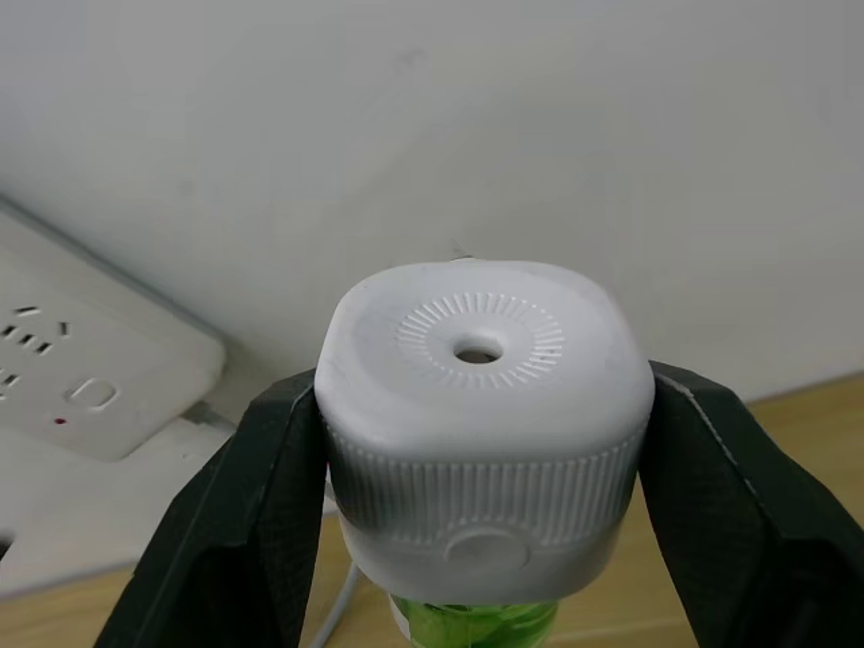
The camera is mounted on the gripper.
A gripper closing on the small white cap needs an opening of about 5 centimeters.
